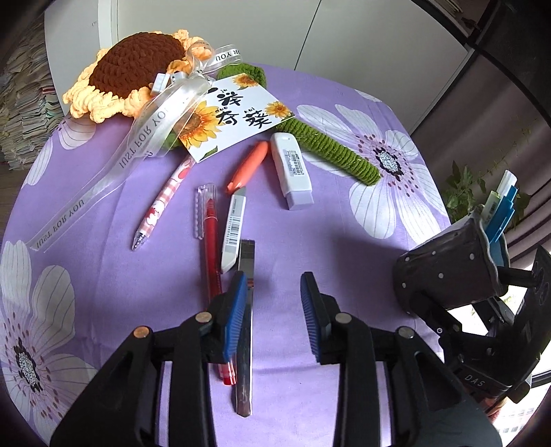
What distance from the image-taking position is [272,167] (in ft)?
0.611

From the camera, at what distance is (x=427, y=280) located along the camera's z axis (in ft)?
0.422

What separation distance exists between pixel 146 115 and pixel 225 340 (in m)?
0.159

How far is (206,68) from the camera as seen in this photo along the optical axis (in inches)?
7.07

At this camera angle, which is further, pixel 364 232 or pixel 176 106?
pixel 364 232

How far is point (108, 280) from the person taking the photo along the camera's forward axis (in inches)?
4.28

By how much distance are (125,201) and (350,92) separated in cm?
39.4

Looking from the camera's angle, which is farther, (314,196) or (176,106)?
(314,196)

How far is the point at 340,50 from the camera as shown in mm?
404

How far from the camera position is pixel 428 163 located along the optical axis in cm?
64.7

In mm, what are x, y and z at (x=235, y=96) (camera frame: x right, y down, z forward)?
(-41, -127, 177)

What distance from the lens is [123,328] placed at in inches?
3.87

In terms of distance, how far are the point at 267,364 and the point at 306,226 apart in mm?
108

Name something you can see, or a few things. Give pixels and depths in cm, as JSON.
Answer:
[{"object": "purple floral tablecloth", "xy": [310, 213], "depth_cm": 17.5}]

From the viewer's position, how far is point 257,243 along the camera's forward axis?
151 millimetres

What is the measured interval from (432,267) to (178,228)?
0.190m

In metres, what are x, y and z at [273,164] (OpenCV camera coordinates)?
(-0.002, -0.055, 0.188)
